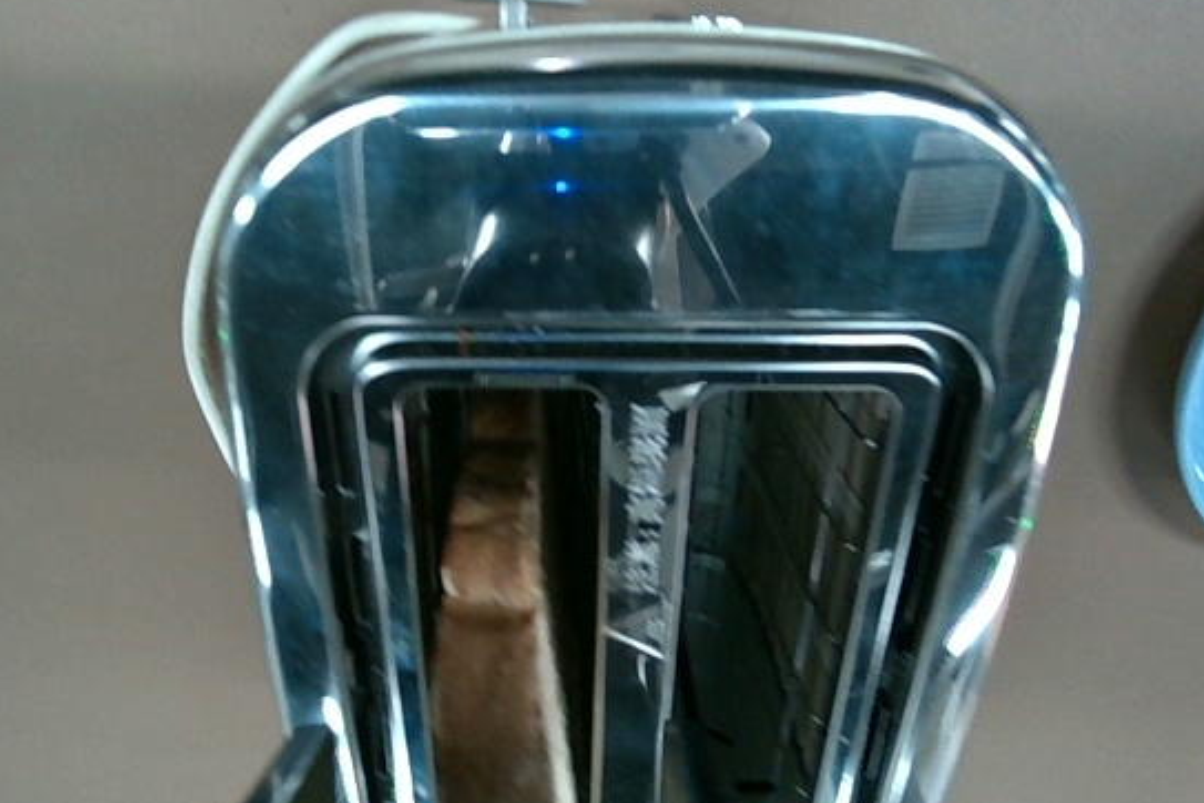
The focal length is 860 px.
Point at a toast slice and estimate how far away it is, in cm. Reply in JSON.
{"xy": [504, 761], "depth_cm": 13.6}
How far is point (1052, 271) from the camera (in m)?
0.14
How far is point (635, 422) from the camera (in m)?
0.15
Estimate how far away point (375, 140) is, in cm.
13.0
